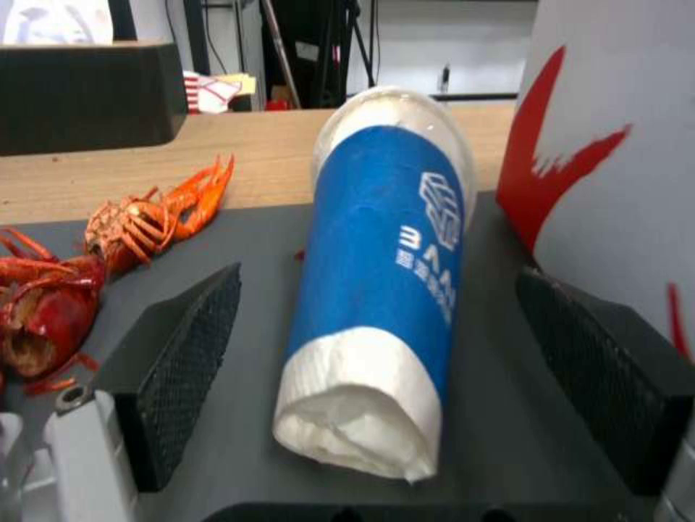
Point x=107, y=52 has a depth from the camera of 358 millimeters.
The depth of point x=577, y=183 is 164 millimeters.
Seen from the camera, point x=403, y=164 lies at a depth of 151 millimeters.
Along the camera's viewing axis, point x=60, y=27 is 380 millimeters out.
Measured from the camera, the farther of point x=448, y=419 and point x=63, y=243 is point x=63, y=243.
